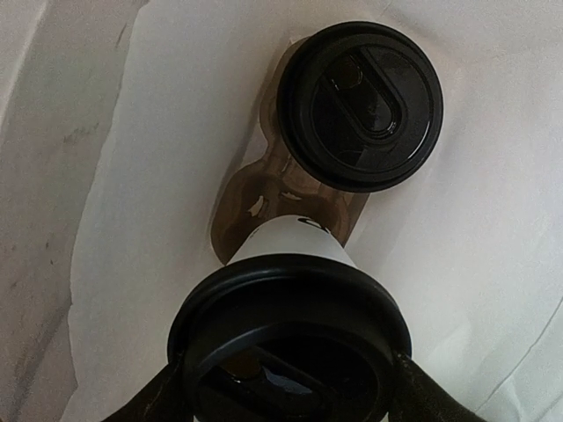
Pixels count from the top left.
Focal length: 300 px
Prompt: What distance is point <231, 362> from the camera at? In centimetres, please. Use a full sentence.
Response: Point <231, 362> appears at a camera distance of 7.6 cm.

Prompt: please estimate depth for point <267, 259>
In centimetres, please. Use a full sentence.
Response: Along the camera's viewing axis, point <267, 259> is 8.3 cm out.

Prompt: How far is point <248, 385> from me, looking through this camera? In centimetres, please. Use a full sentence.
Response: In camera coordinates, point <248, 385> has a depth of 7.8 cm.

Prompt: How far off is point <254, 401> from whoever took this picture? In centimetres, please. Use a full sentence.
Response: In this image, the depth of point <254, 401> is roughly 7.8 cm.

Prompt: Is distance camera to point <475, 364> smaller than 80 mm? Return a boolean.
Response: false

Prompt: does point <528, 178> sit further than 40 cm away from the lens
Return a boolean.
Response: false

